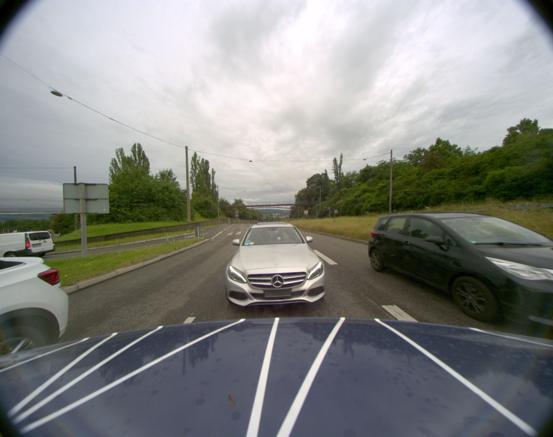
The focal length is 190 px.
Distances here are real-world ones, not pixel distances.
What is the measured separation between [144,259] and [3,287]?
7057 mm

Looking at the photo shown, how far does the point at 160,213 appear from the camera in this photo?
93.7 ft

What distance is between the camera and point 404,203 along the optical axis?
29840 mm

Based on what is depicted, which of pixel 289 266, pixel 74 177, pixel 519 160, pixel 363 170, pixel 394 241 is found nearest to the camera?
pixel 289 266

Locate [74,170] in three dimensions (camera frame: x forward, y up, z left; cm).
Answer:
(2913, 754, 3042)

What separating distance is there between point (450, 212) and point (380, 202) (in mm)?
29410

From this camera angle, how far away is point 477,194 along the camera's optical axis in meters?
22.1

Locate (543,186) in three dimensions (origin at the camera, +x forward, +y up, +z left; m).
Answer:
(16.70, 2.96, -22.90)

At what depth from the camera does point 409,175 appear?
40.9 meters

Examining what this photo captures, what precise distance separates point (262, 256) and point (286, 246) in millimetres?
851

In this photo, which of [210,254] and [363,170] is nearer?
[210,254]

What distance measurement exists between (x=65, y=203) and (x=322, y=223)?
20.7m

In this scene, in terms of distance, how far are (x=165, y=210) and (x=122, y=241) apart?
11660 millimetres

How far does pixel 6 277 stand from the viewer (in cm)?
213

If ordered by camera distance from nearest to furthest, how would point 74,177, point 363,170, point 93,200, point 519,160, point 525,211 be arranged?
1. point 525,211
2. point 93,200
3. point 519,160
4. point 74,177
5. point 363,170

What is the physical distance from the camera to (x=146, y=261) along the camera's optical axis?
25.4 feet

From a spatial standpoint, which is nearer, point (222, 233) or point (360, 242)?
point (360, 242)

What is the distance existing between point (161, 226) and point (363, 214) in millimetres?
38245

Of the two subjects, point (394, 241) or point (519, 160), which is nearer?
point (394, 241)

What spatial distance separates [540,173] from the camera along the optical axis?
17.2m

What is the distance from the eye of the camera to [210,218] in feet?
166

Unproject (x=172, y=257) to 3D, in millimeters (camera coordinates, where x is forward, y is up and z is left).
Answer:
(9086, -1727, 4899)

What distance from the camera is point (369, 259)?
559 centimetres
